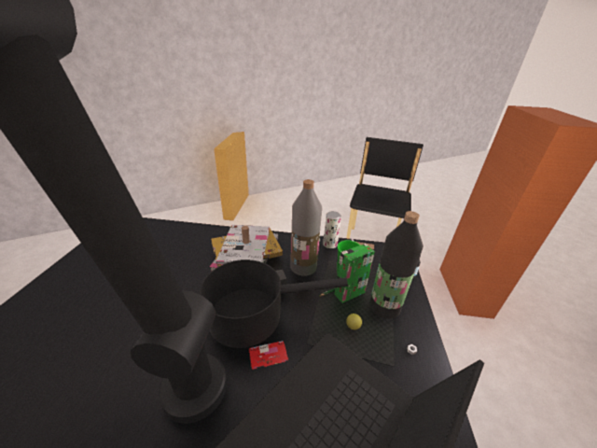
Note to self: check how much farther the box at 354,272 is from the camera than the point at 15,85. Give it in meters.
How much farther the box at 354,272 is than the point at 15,85 from the camera: 0.508 meters.
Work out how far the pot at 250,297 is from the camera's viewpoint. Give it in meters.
Along the camera's viewing axis, the pot at 250,297 is 0.819 meters out.
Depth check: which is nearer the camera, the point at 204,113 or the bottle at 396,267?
Between the point at 204,113 and the bottle at 396,267, the lens is nearest to the bottle at 396,267.
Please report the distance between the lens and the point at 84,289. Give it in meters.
From where the picture was taken, the point at 84,289 is about 0.826 meters away.
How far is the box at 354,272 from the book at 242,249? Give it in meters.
The box at 354,272 and the book at 242,249 sit about 0.380 meters from each other.
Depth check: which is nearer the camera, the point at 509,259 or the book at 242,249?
Of the two, the point at 509,259 and the book at 242,249, the one nearest the camera is the book at 242,249.
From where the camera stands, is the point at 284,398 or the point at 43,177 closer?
In the depth comparison of the point at 284,398 and the point at 43,177, the closer one is the point at 43,177.
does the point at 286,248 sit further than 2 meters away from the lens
no
